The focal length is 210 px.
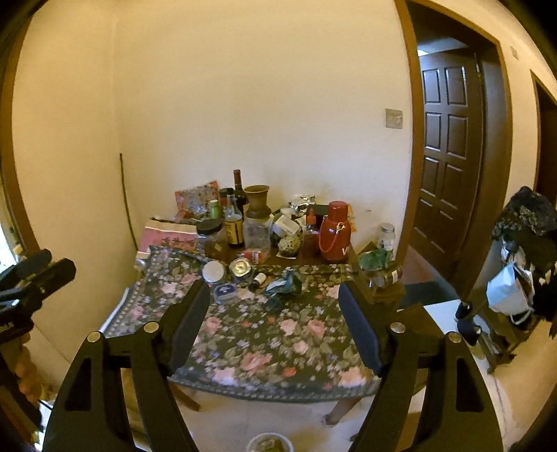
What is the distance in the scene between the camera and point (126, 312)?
20.33 inches

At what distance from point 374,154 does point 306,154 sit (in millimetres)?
310

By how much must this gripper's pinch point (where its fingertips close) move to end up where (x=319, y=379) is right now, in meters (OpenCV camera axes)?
(0.092, 0.261, 0.215)

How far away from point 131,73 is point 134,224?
0.898 m

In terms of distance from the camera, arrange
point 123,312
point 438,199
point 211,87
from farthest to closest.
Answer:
point 438,199
point 211,87
point 123,312

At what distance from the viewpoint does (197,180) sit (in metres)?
0.985

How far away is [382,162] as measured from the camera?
0.843 meters

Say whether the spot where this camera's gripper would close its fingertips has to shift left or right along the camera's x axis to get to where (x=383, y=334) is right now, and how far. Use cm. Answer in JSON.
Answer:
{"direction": "right", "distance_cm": 4.3}

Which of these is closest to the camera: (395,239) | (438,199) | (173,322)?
(173,322)

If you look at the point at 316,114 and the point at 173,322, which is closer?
the point at 173,322

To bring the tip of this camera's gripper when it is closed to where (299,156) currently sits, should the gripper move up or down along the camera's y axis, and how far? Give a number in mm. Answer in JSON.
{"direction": "up", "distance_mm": 356}

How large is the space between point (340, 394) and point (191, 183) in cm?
103.5

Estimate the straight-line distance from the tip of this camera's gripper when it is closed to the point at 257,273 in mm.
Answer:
549

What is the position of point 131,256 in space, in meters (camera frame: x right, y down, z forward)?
(-0.858, 0.163, 1.095)

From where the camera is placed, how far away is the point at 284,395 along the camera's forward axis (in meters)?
0.357

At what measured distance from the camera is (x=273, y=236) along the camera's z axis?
0.799 m

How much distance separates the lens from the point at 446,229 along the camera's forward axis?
1388mm

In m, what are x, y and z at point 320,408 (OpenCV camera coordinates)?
(0.239, 0.890, 0.771)

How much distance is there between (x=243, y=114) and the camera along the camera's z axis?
82.2cm

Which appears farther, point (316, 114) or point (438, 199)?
point (438, 199)

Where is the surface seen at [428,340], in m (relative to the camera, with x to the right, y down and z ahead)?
(0.065, 0.046, 0.063)

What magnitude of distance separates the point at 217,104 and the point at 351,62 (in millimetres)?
614

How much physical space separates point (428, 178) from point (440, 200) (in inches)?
9.81

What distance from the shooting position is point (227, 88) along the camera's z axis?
0.769 metres

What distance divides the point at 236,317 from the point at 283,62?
0.953 meters

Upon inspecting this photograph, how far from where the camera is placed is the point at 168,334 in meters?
0.072

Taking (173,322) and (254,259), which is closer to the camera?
(173,322)
